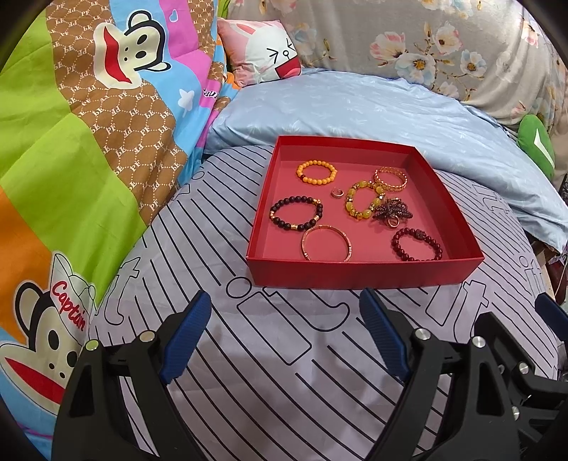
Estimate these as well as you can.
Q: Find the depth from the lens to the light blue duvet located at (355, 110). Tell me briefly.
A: 18.3 inches from the camera.
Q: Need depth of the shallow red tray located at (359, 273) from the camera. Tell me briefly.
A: 6.9 inches or so.
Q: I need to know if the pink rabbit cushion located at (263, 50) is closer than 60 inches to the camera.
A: yes
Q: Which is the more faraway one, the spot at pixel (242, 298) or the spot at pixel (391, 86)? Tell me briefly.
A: The farther one is the spot at pixel (391, 86).
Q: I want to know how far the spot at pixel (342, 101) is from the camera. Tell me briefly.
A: Looks like 20.4 inches.
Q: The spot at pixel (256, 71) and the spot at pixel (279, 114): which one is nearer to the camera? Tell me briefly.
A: The spot at pixel (279, 114) is nearer the lens.
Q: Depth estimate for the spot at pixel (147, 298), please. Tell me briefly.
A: Close to 7.9 inches.
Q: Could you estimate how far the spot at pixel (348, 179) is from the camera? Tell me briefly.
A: About 12.6 inches.
